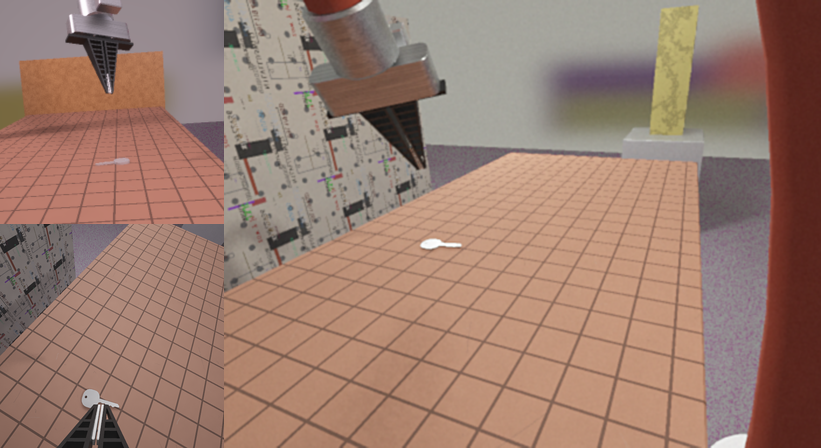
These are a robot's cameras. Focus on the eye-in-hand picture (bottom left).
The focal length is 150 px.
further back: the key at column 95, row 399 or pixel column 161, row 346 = pixel column 161, row 346
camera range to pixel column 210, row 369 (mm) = 293
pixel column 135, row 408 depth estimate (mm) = 240
